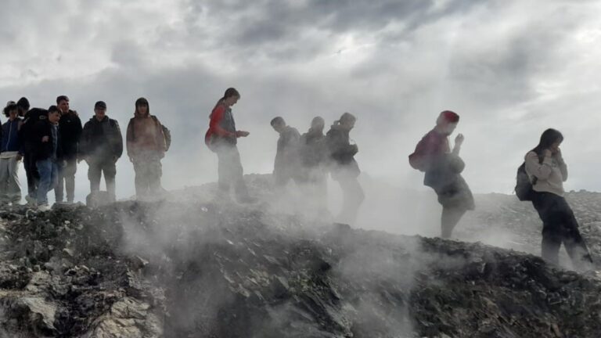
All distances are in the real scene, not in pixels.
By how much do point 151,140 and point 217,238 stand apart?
281 cm

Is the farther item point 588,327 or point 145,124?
point 145,124

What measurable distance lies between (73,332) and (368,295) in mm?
2852

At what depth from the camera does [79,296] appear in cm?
440

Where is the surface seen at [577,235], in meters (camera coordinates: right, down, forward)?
(3.41, 0.81, 5.89)

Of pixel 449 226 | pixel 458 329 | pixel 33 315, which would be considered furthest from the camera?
pixel 449 226

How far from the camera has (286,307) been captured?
4605 mm

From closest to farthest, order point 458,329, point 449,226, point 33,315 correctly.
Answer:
point 33,315
point 458,329
point 449,226

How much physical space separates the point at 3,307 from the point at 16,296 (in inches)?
5.6

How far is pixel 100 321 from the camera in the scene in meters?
4.05

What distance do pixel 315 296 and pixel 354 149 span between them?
358 centimetres

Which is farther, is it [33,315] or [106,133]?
[106,133]

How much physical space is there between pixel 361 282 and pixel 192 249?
1.90 metres

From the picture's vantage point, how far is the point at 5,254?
486 cm

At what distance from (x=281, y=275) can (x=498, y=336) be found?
2.29m

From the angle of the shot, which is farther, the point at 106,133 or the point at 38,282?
the point at 106,133

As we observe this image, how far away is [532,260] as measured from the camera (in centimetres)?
571

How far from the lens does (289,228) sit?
6.20 metres

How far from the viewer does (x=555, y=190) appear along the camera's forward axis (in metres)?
5.96

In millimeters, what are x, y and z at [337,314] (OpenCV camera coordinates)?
(366, 1435, 4703)

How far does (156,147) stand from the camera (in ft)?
24.9

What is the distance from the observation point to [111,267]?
4824 millimetres

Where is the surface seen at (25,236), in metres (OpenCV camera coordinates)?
(-2.99, 0.74, 5.21)
